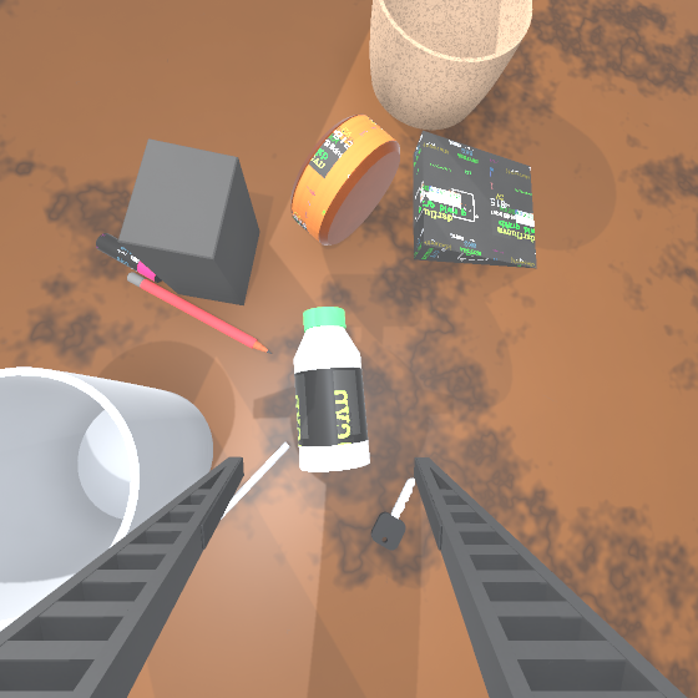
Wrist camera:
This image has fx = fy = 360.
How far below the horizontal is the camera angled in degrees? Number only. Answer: 79
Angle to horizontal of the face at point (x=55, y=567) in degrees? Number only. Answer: 89
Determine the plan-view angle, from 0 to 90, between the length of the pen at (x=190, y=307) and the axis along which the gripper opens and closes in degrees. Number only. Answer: 28
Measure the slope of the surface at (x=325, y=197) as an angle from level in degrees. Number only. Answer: 48
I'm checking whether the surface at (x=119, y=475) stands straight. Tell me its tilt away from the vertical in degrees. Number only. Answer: 90
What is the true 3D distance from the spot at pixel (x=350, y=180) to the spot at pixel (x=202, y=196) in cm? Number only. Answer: 8.6
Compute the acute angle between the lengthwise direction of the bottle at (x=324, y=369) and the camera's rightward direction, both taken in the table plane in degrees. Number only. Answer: 85
